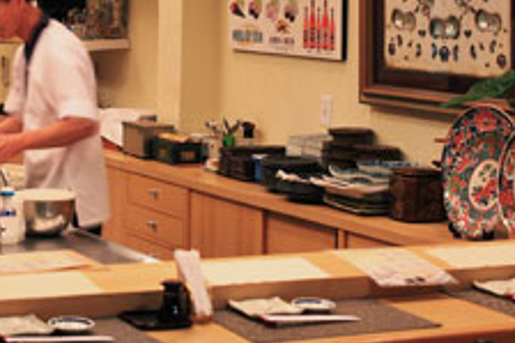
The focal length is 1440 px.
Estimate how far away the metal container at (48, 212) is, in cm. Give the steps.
Edge pixels: (23, 212), (74, 212)
True size ≈ 15.2 cm
Size in the image = 74 - 23 = 51 px
Depth = focal length · true size / size in the image = 1440 · 15.2 / 51 = 429.2 cm
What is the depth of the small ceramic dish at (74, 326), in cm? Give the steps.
Edge pixels: (47, 323), (95, 323)
True size ≈ 9.9 cm
Size in the image = 95 - 47 = 48 px
Depth = focal length · true size / size in the image = 1440 · 9.9 / 48 = 297.0 cm
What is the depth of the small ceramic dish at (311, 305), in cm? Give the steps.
Edge pixels: (292, 305), (336, 305)
True size ≈ 9.9 cm
Size in the image = 336 - 292 = 44 px
Depth = focal length · true size / size in the image = 1440 · 9.9 / 44 = 324.0 cm
